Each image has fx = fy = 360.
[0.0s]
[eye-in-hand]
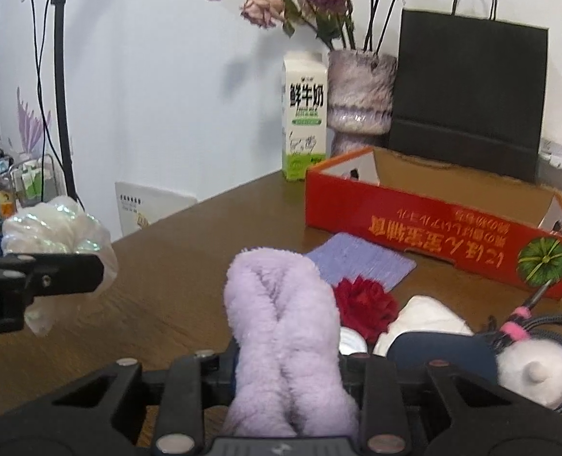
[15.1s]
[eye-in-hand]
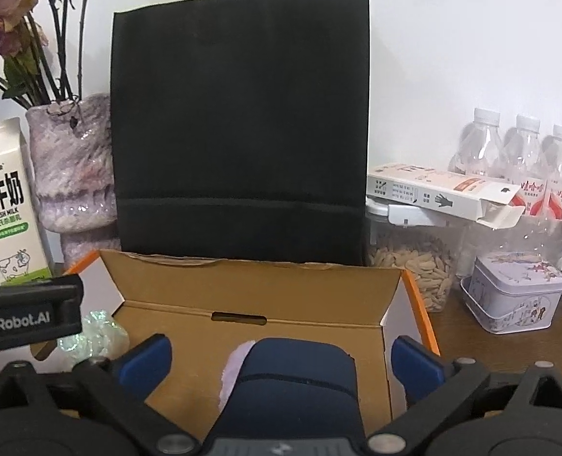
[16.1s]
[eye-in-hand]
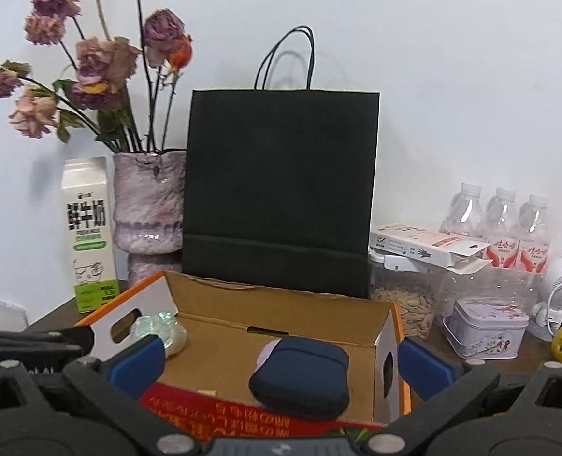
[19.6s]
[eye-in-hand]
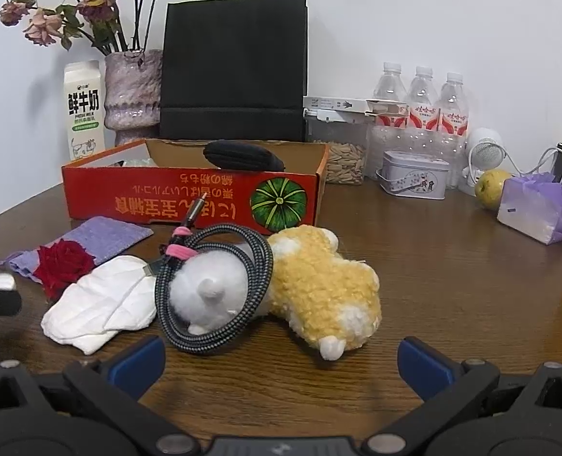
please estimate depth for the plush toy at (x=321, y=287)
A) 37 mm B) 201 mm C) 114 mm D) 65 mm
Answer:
B
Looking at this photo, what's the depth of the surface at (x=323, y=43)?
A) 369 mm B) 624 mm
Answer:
B
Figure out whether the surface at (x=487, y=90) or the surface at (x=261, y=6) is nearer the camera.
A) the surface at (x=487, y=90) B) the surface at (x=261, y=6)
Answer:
B
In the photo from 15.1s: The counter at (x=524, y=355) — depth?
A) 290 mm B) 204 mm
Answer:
A
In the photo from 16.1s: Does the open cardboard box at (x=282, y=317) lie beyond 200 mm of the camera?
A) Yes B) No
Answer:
A
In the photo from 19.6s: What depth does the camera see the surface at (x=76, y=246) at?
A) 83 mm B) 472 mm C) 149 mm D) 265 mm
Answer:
D
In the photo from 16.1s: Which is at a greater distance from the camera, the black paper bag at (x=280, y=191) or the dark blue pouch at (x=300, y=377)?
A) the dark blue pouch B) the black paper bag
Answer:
B
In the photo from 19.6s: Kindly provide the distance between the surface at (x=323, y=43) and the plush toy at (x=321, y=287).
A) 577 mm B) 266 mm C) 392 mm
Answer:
A
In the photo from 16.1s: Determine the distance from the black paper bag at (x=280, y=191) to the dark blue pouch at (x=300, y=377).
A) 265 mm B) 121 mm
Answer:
A
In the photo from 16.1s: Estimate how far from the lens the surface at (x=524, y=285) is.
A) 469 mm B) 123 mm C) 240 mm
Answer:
A
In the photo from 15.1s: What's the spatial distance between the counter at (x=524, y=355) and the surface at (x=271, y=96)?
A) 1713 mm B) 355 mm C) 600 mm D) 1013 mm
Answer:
B
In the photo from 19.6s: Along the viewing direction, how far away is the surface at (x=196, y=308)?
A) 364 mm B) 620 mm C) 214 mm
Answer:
C
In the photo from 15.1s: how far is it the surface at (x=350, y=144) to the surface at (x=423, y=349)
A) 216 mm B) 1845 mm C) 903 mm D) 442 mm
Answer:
A
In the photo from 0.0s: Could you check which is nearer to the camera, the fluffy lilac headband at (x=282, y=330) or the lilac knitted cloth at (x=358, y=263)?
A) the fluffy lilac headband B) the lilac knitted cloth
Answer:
A
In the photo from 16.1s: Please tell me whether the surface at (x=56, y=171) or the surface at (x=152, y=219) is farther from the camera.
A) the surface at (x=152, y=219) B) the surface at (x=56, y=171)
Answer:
B
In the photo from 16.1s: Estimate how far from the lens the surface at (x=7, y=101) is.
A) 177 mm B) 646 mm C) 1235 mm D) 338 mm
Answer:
B
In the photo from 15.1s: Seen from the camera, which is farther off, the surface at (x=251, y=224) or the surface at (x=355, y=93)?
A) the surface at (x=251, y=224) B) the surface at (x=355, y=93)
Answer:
A
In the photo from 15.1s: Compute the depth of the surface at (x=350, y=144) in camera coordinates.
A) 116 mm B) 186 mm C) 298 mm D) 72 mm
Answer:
C
